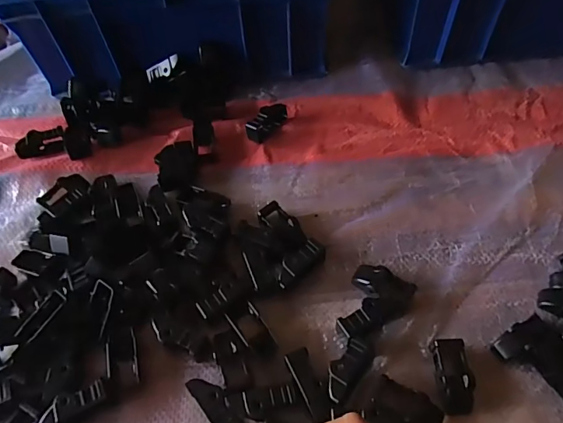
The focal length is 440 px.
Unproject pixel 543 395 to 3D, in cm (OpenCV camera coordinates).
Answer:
(18.8, 13.2, 31.7)

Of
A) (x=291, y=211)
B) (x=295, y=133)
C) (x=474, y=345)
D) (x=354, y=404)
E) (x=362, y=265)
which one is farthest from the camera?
(x=295, y=133)

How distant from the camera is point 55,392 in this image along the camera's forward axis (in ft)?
1.035

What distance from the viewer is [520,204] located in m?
0.403

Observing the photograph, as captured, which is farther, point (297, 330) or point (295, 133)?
point (295, 133)

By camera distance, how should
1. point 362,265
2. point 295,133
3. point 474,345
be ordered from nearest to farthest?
point 474,345 → point 362,265 → point 295,133

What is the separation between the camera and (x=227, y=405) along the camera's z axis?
30.6cm

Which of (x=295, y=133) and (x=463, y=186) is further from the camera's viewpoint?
(x=295, y=133)

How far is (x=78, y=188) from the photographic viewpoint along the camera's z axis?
0.422 metres

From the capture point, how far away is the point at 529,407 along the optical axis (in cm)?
31.4

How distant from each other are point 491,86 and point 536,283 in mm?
233

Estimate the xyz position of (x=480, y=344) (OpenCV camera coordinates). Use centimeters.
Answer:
(15.3, 10.2, 34.0)

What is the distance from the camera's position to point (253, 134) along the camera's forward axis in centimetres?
45.8

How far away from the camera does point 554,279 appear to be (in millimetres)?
362

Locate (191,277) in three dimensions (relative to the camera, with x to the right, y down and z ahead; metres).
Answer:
(-0.073, 0.053, 0.361)

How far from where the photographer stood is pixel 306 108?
0.493m

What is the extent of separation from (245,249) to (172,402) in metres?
0.128

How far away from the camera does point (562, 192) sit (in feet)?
1.347

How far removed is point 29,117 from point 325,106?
343 millimetres

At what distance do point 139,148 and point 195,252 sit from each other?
155mm

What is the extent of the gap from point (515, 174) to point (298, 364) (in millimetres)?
275

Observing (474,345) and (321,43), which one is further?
(321,43)

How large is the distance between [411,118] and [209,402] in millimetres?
346
